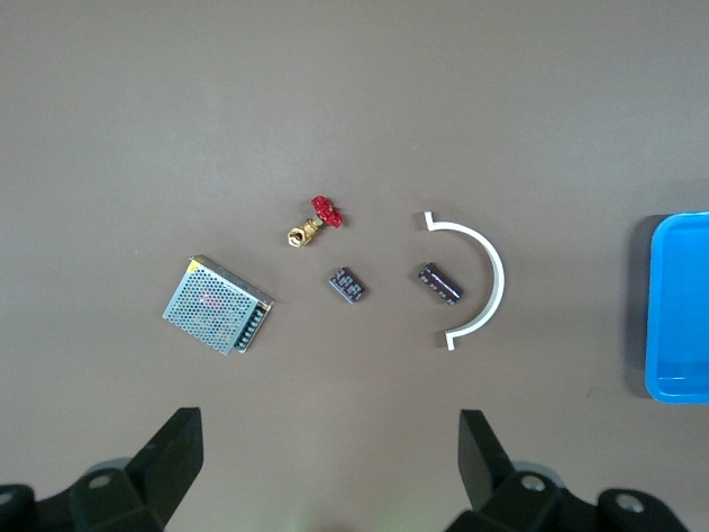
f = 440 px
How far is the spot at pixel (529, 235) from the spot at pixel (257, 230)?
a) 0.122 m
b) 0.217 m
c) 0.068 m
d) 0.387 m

d

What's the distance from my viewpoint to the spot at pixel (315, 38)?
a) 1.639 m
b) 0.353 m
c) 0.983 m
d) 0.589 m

d

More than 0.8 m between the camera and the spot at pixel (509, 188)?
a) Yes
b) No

b

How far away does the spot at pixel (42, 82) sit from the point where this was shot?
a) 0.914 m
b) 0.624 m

b

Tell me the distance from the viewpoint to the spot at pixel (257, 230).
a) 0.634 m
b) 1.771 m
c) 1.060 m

a

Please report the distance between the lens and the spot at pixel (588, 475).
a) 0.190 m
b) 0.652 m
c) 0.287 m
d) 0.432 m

b

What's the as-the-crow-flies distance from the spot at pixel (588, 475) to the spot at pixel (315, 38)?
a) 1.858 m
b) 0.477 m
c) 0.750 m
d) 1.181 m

c

